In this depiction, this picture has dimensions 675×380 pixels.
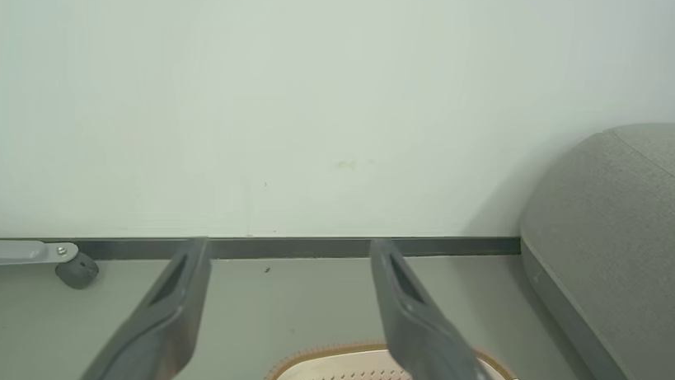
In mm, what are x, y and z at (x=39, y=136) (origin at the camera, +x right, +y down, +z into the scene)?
(-428, -81, 536)

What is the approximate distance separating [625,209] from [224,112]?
1.820 feet

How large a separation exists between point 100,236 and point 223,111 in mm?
323

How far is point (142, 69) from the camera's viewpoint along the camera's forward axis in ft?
1.710

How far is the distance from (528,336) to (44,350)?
0.777 metres

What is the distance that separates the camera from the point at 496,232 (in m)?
0.818

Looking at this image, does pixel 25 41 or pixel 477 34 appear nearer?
pixel 25 41

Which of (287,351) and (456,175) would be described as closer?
(287,351)

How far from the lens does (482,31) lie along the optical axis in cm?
58.6

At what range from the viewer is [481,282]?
0.783m

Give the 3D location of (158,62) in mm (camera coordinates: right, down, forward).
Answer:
(-235, -169, 522)

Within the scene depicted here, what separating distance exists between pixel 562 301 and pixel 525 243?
0.383 feet

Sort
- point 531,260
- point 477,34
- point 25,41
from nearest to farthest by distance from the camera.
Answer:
point 25,41
point 477,34
point 531,260

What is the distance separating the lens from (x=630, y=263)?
54.2 cm

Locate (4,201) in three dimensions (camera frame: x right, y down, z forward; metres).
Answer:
(-0.534, 0.014, 0.577)

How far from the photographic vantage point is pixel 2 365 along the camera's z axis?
482mm

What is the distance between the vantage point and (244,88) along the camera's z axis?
0.564 m

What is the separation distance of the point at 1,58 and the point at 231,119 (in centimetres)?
30.4

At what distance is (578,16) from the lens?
59.7 cm

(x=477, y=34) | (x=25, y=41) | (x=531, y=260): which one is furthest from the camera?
(x=531, y=260)

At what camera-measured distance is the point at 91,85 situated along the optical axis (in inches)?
20.36

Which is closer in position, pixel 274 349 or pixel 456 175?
pixel 274 349

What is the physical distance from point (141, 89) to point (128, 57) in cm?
4.3
